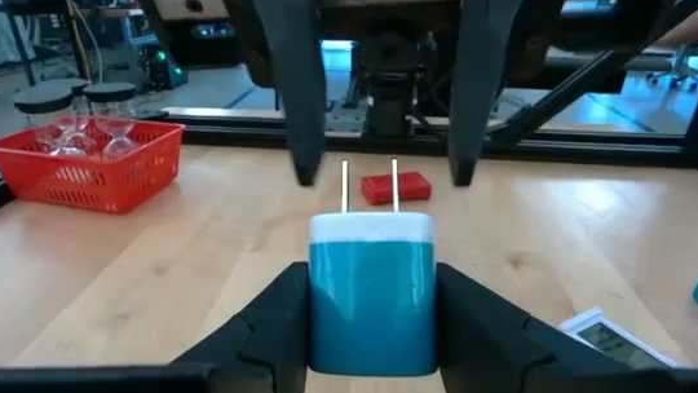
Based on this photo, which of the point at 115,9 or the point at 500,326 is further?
the point at 115,9

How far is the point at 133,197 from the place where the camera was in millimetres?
378

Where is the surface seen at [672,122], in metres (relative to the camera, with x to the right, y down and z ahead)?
(2.500, -0.574, 3.348)

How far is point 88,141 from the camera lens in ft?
1.353

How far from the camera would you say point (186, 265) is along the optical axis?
1.005 feet

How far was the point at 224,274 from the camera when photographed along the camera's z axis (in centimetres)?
29.8

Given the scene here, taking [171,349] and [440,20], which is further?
[171,349]

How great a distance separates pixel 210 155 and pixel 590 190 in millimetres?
426

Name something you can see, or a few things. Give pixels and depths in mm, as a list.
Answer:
- blue plug adapter (372, 292): 87 mm

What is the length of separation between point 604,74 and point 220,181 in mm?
427

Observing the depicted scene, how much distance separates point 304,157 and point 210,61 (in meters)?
0.099

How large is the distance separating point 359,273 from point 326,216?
0.015 metres

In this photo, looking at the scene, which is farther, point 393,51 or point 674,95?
point 674,95

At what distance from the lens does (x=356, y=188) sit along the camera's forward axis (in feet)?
1.416

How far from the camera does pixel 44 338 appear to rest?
9.33 inches

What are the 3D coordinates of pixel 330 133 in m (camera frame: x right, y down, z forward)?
(-0.024, -0.079, 0.529)

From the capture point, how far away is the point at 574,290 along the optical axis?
293 mm

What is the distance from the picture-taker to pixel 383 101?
0.516 m
